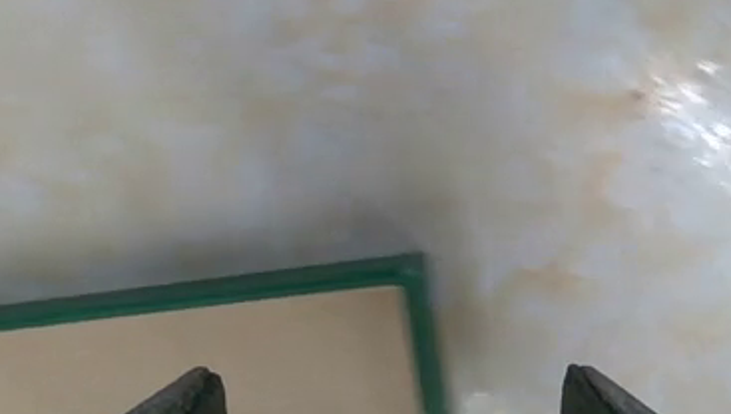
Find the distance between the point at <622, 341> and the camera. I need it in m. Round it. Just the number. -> 0.21
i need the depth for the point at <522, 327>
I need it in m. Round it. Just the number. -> 0.22
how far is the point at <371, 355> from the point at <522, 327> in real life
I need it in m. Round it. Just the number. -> 0.04
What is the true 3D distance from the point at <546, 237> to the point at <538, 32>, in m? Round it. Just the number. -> 0.05
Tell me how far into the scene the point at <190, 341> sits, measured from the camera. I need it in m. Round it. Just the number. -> 0.23
